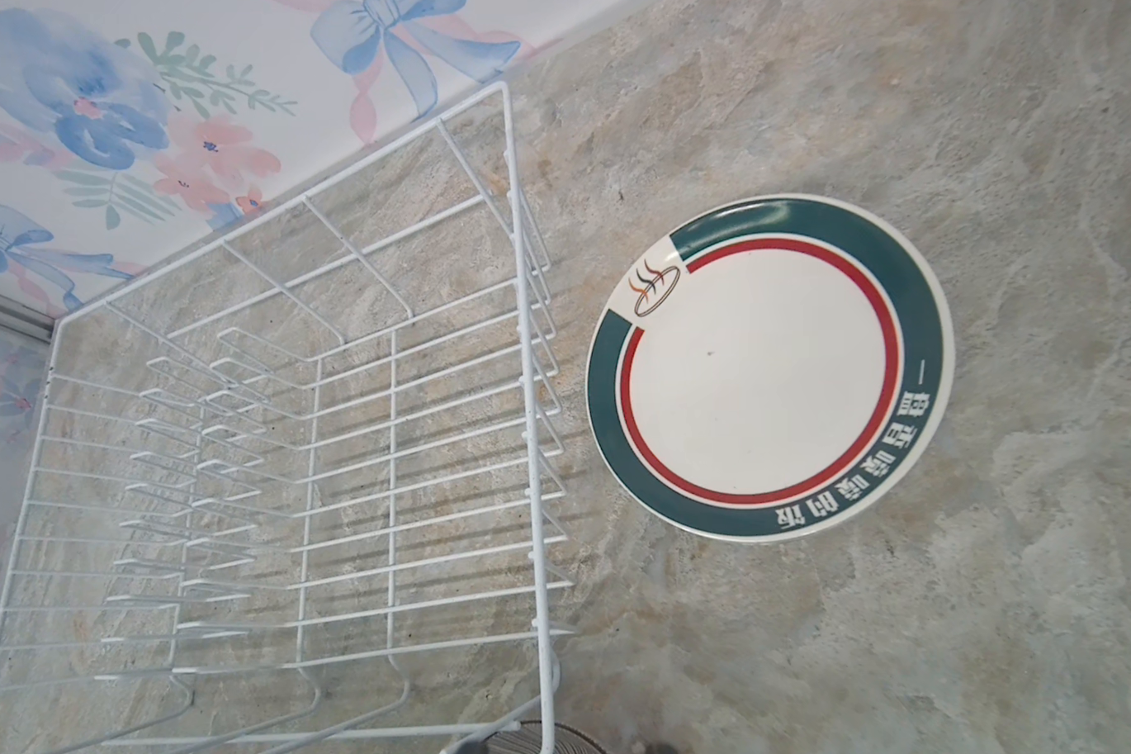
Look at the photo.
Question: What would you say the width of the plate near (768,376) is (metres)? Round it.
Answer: 0.18 metres

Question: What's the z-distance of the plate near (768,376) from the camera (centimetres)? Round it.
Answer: 30 centimetres

